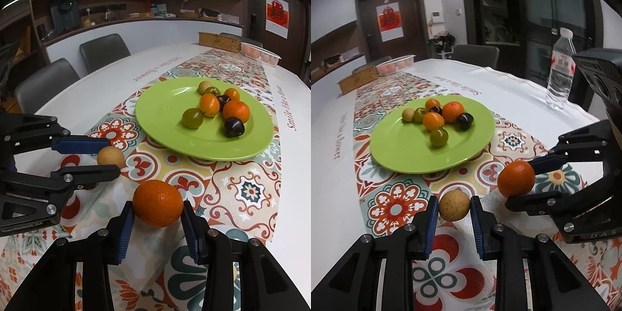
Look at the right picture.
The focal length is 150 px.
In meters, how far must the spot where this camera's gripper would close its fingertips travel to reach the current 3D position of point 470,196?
0.041

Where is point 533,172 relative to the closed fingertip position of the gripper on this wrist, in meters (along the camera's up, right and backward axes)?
(0.025, 0.077, -0.005)

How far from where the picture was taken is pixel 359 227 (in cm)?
13.1

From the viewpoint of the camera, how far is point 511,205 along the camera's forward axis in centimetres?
12.8

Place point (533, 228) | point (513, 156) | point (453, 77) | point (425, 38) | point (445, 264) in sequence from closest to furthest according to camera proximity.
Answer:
point (445, 264), point (533, 228), point (513, 156), point (453, 77), point (425, 38)

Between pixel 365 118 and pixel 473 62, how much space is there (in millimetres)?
608

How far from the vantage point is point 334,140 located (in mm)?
268

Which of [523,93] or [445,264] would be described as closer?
[445,264]

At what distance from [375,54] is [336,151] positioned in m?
2.144

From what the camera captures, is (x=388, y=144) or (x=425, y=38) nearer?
(x=388, y=144)

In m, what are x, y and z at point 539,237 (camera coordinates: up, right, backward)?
(-0.045, 0.042, -0.066)

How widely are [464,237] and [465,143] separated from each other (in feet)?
0.417

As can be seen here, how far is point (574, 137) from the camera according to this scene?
0.130 metres

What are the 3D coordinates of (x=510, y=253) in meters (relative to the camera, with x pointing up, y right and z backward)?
(-0.046, 0.022, -0.056)

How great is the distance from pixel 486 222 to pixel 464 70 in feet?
2.109

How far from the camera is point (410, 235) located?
0.222 feet

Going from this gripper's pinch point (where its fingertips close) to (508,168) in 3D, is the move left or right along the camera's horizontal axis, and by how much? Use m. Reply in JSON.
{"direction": "right", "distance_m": 0.051}

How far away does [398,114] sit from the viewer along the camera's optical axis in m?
0.275

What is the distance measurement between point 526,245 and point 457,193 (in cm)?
6.8

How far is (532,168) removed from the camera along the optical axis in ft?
0.442

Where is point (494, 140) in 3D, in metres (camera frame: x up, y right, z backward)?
(0.024, 0.044, -0.233)

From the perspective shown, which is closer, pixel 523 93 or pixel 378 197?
pixel 378 197

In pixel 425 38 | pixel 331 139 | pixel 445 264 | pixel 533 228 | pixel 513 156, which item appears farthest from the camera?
pixel 425 38

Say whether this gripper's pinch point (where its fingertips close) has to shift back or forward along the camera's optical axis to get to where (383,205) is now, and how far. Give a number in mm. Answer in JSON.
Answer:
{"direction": "forward", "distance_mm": 28}

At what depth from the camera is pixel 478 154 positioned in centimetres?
21.3

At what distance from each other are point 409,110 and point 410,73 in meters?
0.504

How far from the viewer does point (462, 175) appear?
188 millimetres
